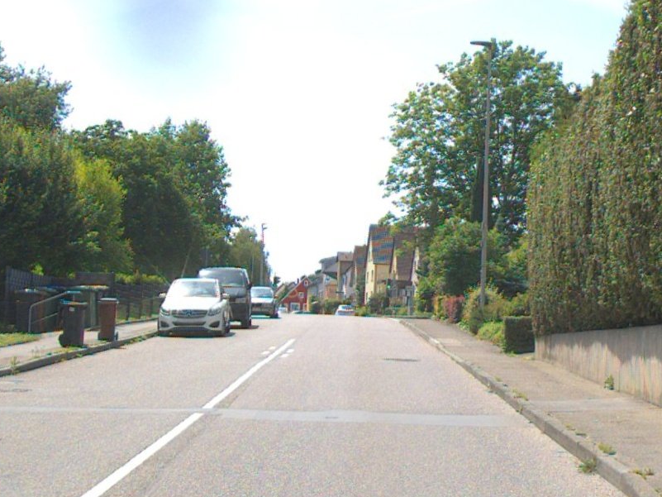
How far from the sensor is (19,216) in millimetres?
37745

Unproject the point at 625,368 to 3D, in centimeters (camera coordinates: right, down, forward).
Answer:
(394, 153, 1769)

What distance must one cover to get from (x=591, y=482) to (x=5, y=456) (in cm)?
495

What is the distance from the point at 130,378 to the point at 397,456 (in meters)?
9.64

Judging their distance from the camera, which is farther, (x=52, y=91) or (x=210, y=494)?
(x=52, y=91)

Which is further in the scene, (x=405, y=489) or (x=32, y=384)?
(x=32, y=384)

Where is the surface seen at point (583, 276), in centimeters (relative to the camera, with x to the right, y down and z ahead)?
(379, 40, 1992)

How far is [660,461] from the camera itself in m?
10.7

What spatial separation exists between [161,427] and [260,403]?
2.86 m

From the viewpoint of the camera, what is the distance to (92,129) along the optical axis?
76.3m

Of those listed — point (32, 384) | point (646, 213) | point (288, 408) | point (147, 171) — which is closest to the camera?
point (646, 213)

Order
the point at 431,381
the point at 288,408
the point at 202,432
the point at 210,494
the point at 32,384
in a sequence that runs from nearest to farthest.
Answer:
the point at 210,494
the point at 202,432
the point at 288,408
the point at 32,384
the point at 431,381

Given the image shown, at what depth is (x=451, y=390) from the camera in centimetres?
1915

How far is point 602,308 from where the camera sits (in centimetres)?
1849

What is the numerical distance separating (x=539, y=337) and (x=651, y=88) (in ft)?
40.7

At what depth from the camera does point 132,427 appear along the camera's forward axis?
13785mm

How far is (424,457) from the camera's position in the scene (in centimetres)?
1175

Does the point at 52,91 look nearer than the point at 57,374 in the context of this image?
No

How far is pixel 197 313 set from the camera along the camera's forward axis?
122 feet

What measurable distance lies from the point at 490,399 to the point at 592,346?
2793 millimetres

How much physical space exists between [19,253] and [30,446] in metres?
27.2

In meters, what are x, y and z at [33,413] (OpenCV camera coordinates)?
(-3.34, 1.78, 15.23)

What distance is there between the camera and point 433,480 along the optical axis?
1048 centimetres
